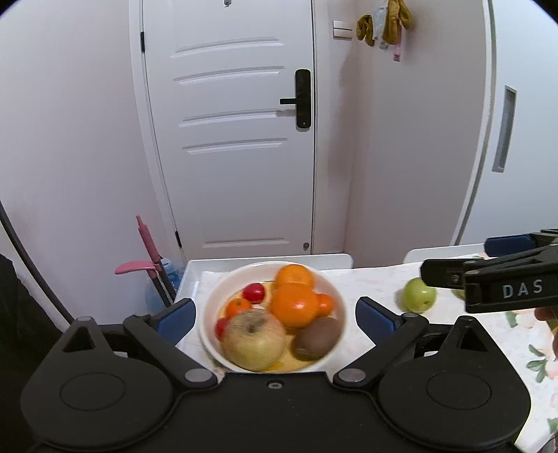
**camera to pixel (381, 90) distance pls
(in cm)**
It's about 75.0 cm away.

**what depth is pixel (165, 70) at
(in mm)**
904 mm from the camera.

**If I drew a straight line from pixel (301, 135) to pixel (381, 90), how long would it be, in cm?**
It's about 45.2 cm.

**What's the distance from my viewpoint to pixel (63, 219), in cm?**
Its depth is about 57.1 cm.

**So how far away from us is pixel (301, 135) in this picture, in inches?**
I'd say 44.1 in.

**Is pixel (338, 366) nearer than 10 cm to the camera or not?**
Nope

